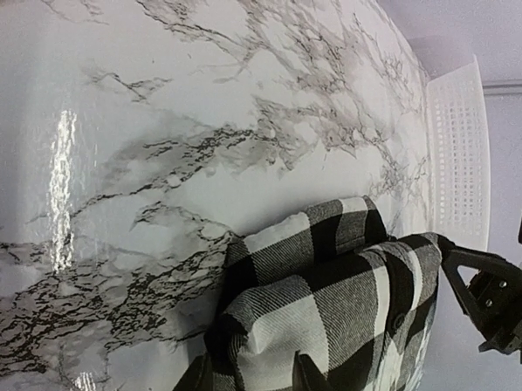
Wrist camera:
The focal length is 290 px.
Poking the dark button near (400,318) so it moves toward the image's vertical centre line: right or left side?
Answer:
right
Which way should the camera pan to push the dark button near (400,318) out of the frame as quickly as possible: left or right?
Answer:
left
